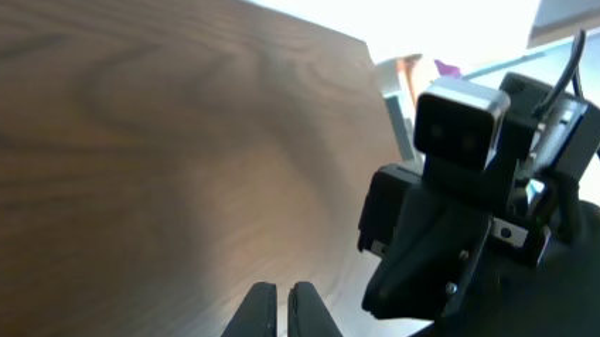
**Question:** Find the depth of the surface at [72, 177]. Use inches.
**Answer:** 10.0 inches

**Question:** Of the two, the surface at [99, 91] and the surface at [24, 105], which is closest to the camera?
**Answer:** the surface at [24, 105]

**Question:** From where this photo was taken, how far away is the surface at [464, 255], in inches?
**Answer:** 9.4 inches

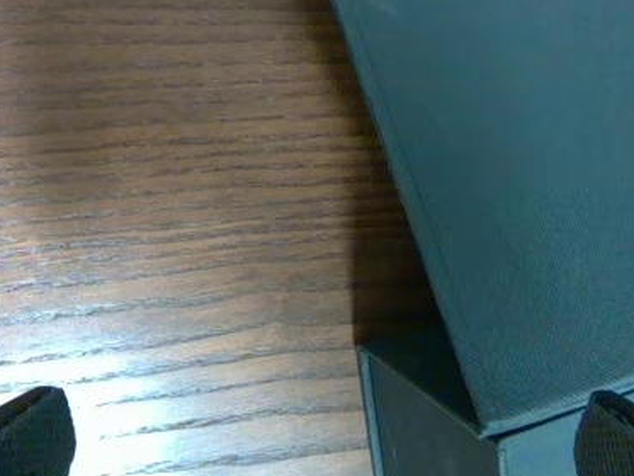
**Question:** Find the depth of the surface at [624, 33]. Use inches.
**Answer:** 7.0 inches

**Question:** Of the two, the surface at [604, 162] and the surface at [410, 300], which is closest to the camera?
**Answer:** the surface at [604, 162]

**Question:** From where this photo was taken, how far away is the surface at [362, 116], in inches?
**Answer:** 7.7 inches

